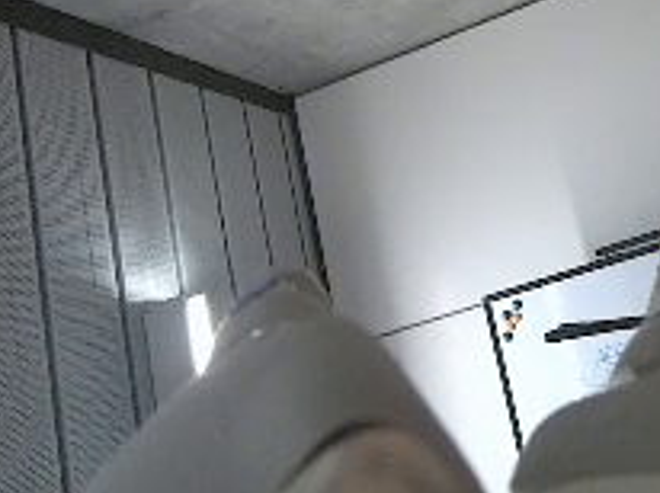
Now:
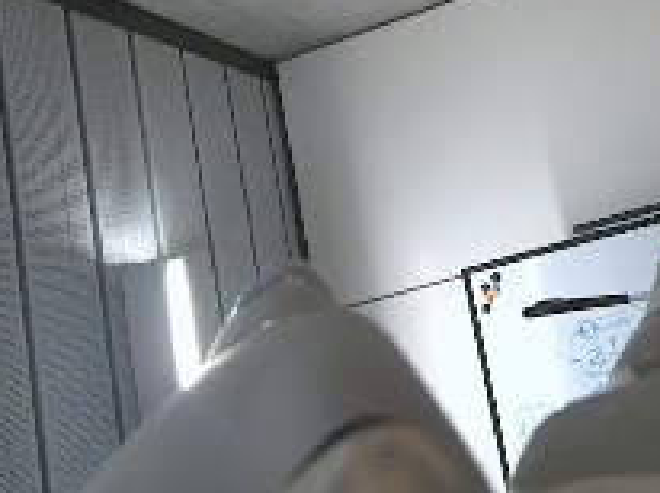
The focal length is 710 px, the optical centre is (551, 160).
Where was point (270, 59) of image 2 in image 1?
[289, 94]
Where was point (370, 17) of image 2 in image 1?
[385, 49]
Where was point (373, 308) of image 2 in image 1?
[394, 340]
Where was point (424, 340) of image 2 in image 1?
[446, 370]
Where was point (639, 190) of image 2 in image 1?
[659, 212]
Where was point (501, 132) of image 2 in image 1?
[518, 158]
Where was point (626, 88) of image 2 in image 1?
[643, 109]
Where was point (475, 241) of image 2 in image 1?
[496, 269]
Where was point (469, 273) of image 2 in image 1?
[490, 301]
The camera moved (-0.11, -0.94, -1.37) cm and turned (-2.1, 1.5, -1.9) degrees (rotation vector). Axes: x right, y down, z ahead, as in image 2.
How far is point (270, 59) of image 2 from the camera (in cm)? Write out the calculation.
Same point in image 1: (289, 94)
Lens distortion: small, but non-square pixels can throw off triangulation
Depth: about 261.5 cm
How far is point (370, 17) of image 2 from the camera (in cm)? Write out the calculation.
Same point in image 1: (385, 49)
Lens distortion: small, but non-square pixels can throw off triangulation
Depth: about 248.9 cm
